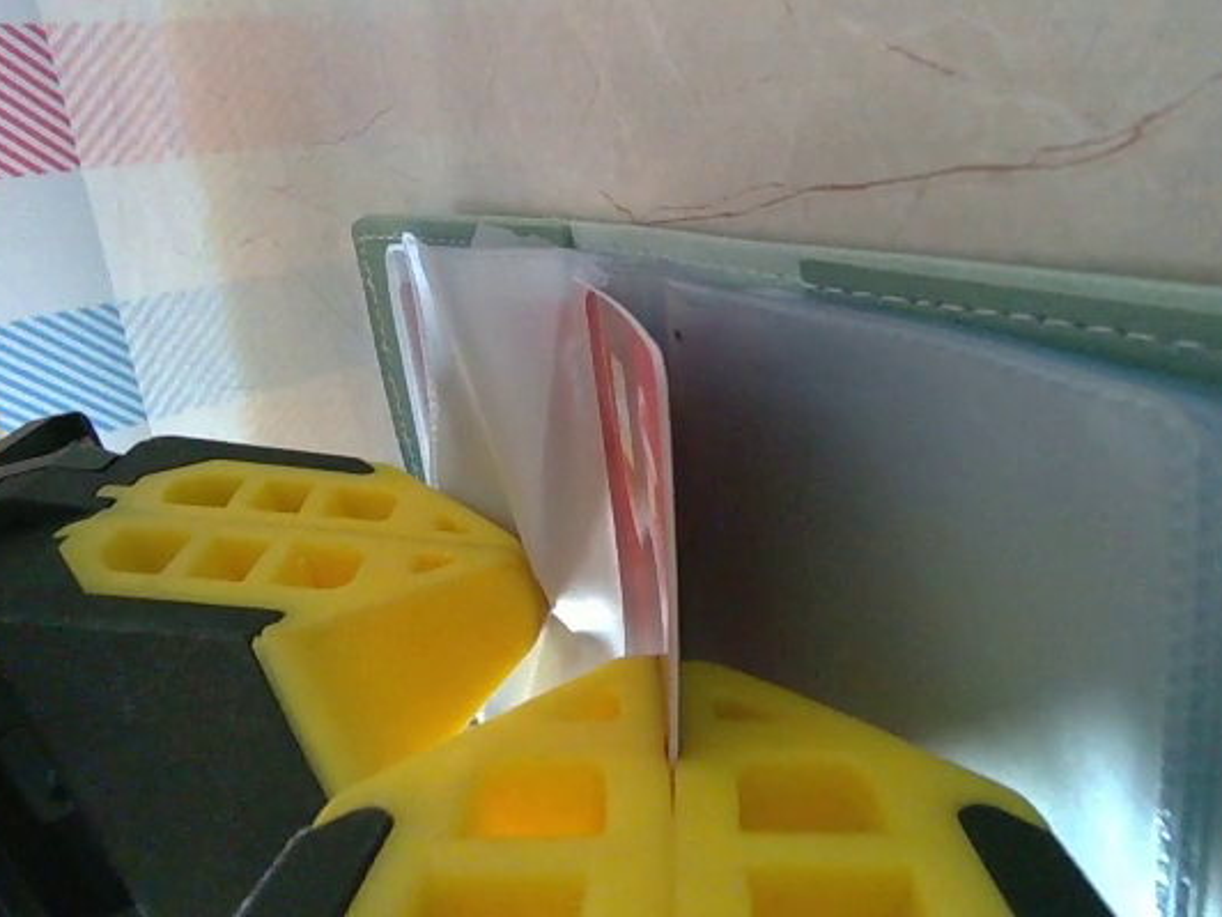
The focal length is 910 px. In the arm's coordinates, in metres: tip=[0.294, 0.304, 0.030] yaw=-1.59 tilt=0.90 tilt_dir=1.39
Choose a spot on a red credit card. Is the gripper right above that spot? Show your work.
Red credit card: at (630, 375)
Spot straight below the gripper: (776, 650)
Gap right in the image ≈ -0.019 m
Gap up in the image ≈ 0.029 m
Image right, in the arm's axes = (cos(yaw), sin(yaw)) = (cos(-1.59), sin(-1.59)) = (-0.019, -1.000)
Image up, in the arm's axes = (-sin(yaw), cos(yaw)) = (1.000, -0.019)
Move = gap right × image right + gap up × image up = -0.019 × (-0.019, -1.000) + 0.029 × (1.000, -0.019) = (0.029, 0.018) m
Target = tip + move = (0.294, 0.304) + (0.029, 0.018) = (0.323, 0.322) m
Length of the move = √(0.029² + 0.018²) = 0.034 m
Lined up (within 0.02 m)? 0.034 ≥ 0.02, so no
